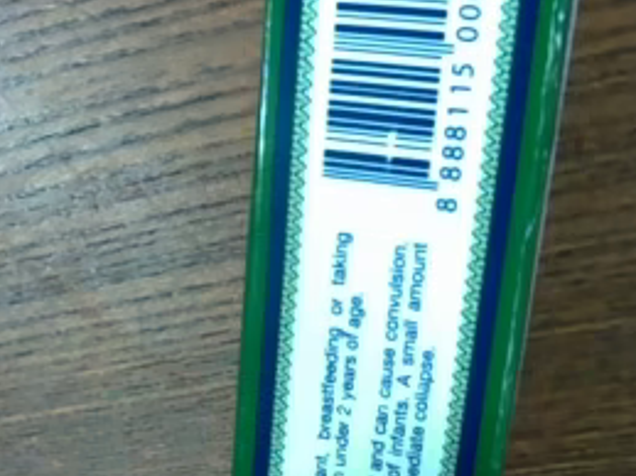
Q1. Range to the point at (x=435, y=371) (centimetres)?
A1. 7 cm.

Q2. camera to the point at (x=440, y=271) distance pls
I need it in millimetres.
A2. 70 mm.

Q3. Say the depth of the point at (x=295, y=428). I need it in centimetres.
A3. 7 cm.

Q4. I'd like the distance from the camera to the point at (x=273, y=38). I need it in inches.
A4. 3 in.

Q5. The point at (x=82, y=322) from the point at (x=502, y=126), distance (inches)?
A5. 3 in.

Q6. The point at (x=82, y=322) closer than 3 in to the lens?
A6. No.

